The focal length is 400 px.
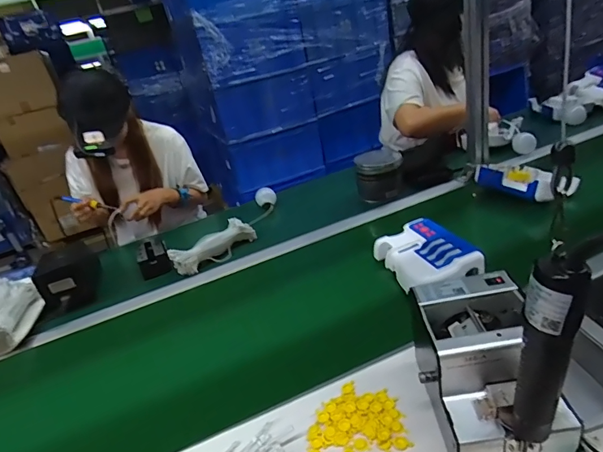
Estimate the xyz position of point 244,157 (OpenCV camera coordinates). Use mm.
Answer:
(-301, -363, 2125)

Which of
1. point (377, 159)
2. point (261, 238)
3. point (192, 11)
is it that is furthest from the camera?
point (192, 11)

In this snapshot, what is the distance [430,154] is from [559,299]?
997mm

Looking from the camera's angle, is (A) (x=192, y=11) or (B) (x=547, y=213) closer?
(B) (x=547, y=213)

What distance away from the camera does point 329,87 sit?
6.842 feet

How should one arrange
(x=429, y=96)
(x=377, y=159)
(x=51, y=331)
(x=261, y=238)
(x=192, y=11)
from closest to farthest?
(x=51, y=331) < (x=377, y=159) < (x=261, y=238) < (x=429, y=96) < (x=192, y=11)

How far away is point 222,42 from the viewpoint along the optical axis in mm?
1760

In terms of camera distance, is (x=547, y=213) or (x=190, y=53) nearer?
(x=547, y=213)

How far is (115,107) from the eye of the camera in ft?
3.485

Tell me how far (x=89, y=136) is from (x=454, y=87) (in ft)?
3.612

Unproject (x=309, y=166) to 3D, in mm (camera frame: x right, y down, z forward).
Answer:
(45, -317, 2160)

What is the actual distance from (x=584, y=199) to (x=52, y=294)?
117.6cm

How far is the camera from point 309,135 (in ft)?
6.701

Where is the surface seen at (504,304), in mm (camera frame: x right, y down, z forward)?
(255, 99, 506)

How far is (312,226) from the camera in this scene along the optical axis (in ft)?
3.854

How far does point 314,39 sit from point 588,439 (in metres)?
1.853

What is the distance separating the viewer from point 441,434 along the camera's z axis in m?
0.492

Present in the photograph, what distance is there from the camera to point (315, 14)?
185.7cm

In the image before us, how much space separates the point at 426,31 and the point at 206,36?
0.941m

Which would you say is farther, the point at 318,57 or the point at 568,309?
the point at 318,57

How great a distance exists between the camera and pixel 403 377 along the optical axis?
0.571m

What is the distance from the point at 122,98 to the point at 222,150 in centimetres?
113.4

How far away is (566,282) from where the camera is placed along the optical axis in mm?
295
